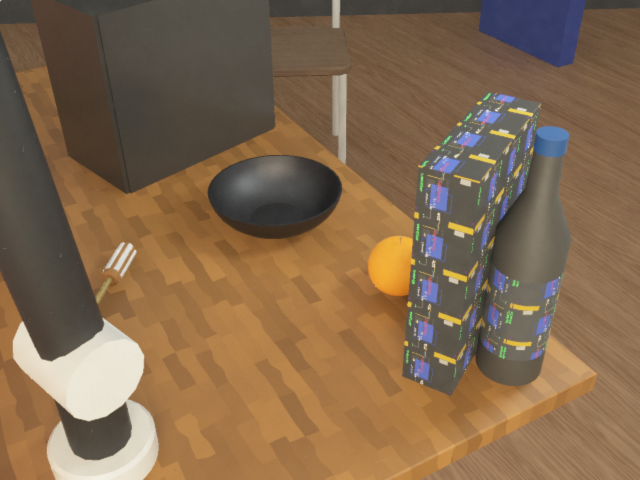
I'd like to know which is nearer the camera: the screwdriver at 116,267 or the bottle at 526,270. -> the bottle
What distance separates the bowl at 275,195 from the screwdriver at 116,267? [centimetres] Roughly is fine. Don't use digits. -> twenty-nine centimetres
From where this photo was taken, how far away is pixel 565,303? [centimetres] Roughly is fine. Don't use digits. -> two hundred eighteen centimetres
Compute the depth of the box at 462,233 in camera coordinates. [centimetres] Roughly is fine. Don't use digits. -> seventy centimetres
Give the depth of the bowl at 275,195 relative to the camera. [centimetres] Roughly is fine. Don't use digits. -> one hundred sixteen centimetres
